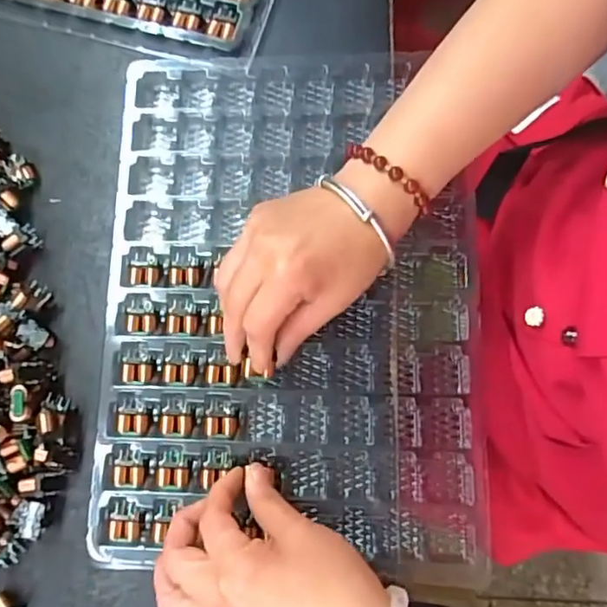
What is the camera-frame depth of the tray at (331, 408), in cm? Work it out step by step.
Edges: (398, 58), (402, 580)
Real size parallel to the image plane ≈ 34.2 cm
Size in pixels = √((402 − 398)² + (580 − 58)²) = 522 px
Focal length ≈ 560 px
Depth = focal length × real size / size in pixels = 560 × 34.2 / 522 = 36.7 cm
